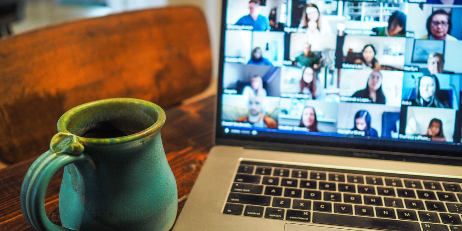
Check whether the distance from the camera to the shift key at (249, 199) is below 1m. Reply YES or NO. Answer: YES
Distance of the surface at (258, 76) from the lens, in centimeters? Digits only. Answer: 59.4
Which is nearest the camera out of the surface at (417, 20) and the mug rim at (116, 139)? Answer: mug rim at (116, 139)
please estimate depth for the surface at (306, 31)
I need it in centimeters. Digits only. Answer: 58.1
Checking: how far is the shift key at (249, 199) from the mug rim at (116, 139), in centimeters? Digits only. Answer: 15.8
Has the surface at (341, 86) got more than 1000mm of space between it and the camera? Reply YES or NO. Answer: NO
